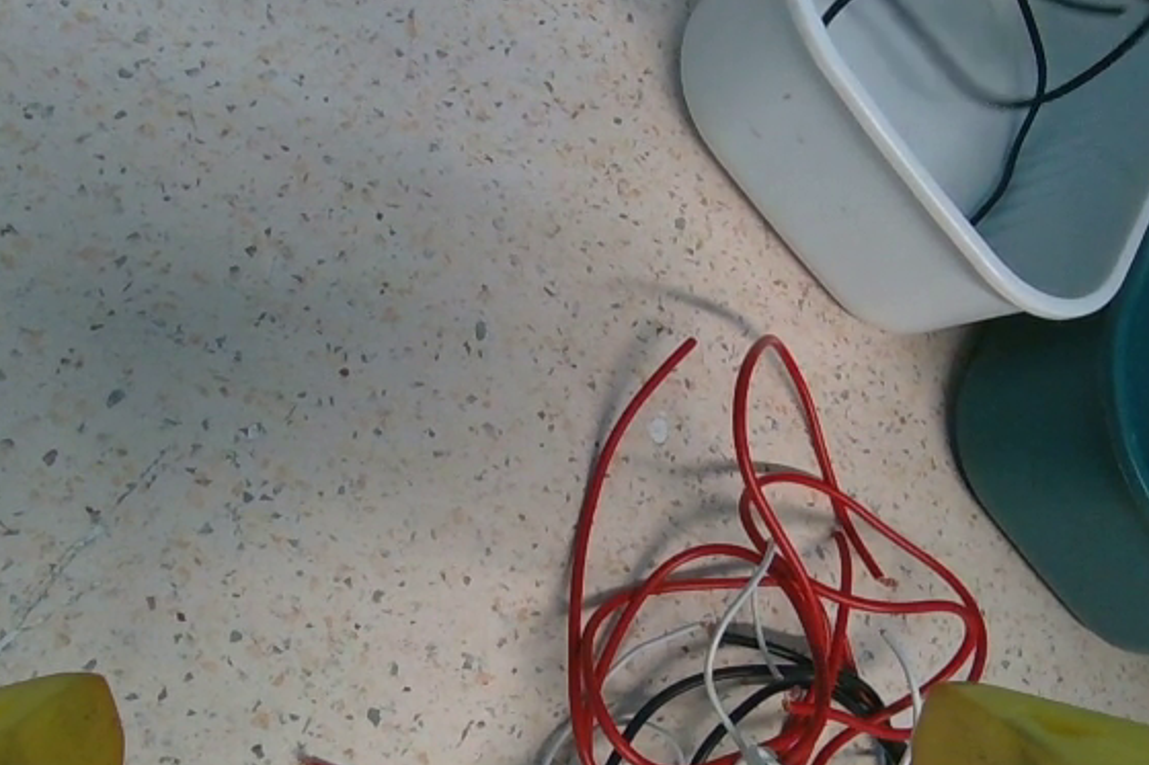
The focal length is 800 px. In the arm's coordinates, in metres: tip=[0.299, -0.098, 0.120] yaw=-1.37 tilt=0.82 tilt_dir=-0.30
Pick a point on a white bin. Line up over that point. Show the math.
White bin: at (834, 165)
Going straight down, the gripper lands at: (307, 665)
Gap right in the picture ≈ 0.135 m
Gap up in the picture ≈ 0.140 m
Picture right, in the arm's axes = (cos(yaw), sin(yaw)) = (cos(-1.37), sin(-1.37)) = (0.199, -0.980)
Picture up, in the arm's axes = (-sin(yaw), cos(yaw)) = (0.980, 0.199)
Move = gap right × picture right + gap up × picture up = 0.135 × (0.199, -0.980) + 0.140 × (0.980, 0.199) = (0.164, -0.104) m
Goal = tip + move = (0.299, -0.098) + (0.164, -0.104) = (0.463, -0.202) m
Length of the move = √(0.164² + (-0.104)²) = 0.194 m
Lined up already (within 0.02 m)? 0.194 ≥ 0.02, so no
